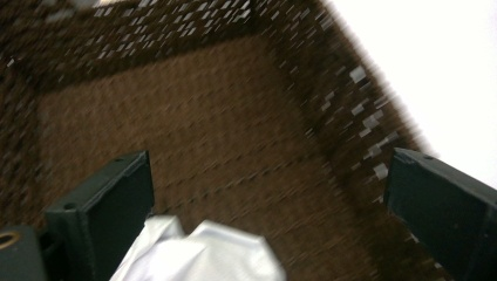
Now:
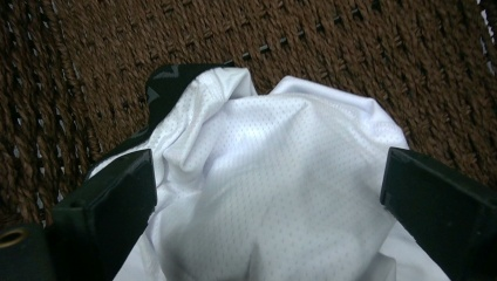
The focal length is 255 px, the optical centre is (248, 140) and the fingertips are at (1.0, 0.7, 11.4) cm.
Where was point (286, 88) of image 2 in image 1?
[201, 231]
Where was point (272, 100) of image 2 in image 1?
[184, 243]
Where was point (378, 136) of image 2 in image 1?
[258, 269]
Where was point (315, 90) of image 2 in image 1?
[221, 233]
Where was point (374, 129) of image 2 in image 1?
[257, 263]
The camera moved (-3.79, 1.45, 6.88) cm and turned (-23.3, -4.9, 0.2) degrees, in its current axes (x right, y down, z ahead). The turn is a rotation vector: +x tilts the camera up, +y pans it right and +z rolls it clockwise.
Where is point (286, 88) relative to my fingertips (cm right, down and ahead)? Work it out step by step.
Same point in image 1: (201, 231)
Lens distortion: small
Corrected for the turn = (201, 231) rotated by (23.3, 4.9, -0.2) degrees = (226, 123)
Parallax in x = 226 - 286 = -60 px
Pixels from centre = 226 - 248 = -22 px
Depth = (focal length * move right - pixels from centre * move ahead) / parallax = (255 * (-3.79) - (-22) * 6.88) / (-60) = (-966.45 - (-151.36)) / (-60) = -815.09 / (-60) = 13.6 cm
Right of the camera = (x - centre x) * depth / focal length = (286 - 248) * 13.6 / 255 = 2.0 cm
Down from the camera = (y - centre y) * depth / focal length = (88 - 140) * 13.6 / 255 = -2.8 cm
From the fingertips = (right, down, depth) - fingertips = (2.0, -2.8, 13.6) - (1.0, 0.7, 11.4) = (1.0, -3.5, 2.2) cm
Between the fingers? no
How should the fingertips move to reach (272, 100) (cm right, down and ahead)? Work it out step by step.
Same point in image 1: (184, 243)
Lens distortion: small
Corrected for the turn = (184, 243) rotated by (23.3, 4.9, -0.2) degrees = (211, 134)
Parallax in x = 211 - 272 = -61 px
Pixels from centre = 211 - 248 = -37 px
Depth = (focal length * move right - pixels from centre * move ahead) / parallax = (255 * (-3.79) - (-37) * 6.88) / (-61) = (-966.45 - (-254.56)) / (-61) = -711.89 / (-61) = 11.7 cm
Right of the camera = (x - centre x) * depth / focal length = (272 - 248) * 11.7 / 255 = 1.1 cm
Down from the camera = (y - centre y) * depth / focal length = (100 - 140) * 11.7 / 255 = -1.8 cm
From the fingertips = (right, down, depth) - fingertips = (1.1, -1.8, 11.7) - (1.0, 0.7, 11.4) = (0.1, -2.5, 0.3) cm
Between the fingers? no
